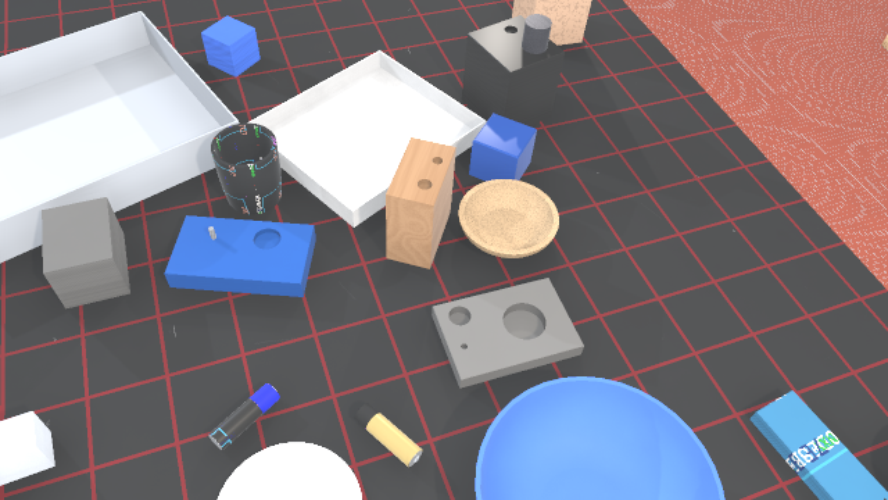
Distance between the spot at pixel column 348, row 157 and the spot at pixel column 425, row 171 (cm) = 13.5
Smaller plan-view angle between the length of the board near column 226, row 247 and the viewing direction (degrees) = 89
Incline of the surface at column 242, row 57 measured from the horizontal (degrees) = 90
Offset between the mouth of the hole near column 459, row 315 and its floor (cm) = 0.9
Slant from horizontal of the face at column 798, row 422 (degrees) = 0
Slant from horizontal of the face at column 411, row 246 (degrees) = 90
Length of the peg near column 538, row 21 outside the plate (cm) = 2.5
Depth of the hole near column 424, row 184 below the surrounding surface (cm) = 0.5
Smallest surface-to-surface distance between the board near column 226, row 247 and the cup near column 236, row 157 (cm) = 2.0
